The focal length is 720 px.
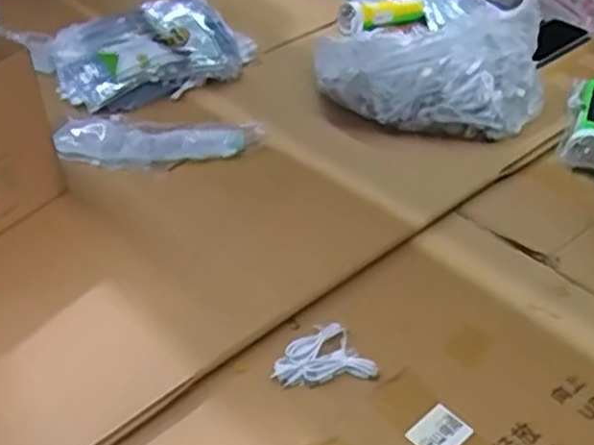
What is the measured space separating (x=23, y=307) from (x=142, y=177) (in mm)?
220

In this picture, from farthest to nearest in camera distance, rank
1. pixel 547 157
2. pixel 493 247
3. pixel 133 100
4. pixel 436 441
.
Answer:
pixel 133 100, pixel 547 157, pixel 493 247, pixel 436 441

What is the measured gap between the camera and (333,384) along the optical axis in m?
0.683

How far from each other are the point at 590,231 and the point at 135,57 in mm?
678

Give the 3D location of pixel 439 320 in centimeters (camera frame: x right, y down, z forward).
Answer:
(14.6, 10.0, 74.5)

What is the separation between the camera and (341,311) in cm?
74.5

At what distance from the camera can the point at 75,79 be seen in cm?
107.9

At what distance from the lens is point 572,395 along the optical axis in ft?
2.258

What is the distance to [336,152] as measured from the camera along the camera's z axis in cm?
97.8

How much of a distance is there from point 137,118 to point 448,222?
0.471 meters

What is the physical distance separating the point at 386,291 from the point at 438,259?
8.6 cm

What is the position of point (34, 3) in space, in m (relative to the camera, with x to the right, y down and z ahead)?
(-0.533, -0.444, 1.440)

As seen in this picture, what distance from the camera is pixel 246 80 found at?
114.7 centimetres

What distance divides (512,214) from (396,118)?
21.6 centimetres

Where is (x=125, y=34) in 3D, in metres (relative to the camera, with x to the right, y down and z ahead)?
(-0.271, -0.297, 1.126)

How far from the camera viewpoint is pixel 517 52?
104.4cm

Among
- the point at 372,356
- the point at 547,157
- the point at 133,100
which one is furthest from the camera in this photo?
the point at 133,100

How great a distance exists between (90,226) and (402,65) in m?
0.480

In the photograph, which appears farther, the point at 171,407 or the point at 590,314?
the point at 590,314

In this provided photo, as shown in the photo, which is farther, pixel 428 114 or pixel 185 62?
pixel 185 62

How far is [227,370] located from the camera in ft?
2.246

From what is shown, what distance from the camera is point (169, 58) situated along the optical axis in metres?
1.097
